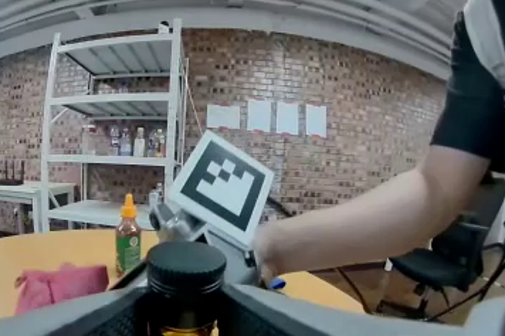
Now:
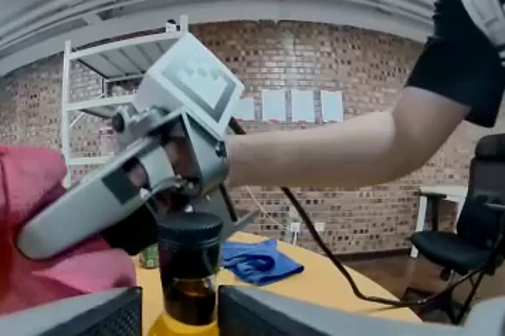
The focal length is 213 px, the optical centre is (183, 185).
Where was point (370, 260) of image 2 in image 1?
[345, 272]
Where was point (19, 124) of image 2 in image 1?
[0, 114]
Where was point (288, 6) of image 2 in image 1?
[281, 19]
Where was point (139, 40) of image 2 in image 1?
[130, 39]
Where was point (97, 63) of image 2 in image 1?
[85, 58]
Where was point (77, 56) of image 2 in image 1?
[65, 49]
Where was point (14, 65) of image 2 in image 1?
[1, 54]
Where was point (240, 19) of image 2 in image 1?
[233, 27]
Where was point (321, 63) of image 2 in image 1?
[308, 77]
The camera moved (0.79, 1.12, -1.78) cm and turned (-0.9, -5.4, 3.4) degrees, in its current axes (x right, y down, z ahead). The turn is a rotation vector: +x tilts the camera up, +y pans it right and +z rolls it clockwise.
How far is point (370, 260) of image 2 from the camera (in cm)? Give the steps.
In image 1: (345, 272)
Lens distortion: too large to triangulate
Estimated depth ~ 173.2 cm
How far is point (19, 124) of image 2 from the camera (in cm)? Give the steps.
In image 1: (0, 114)
Lens distortion: too large to triangulate
Estimated depth ~ 233.4 cm
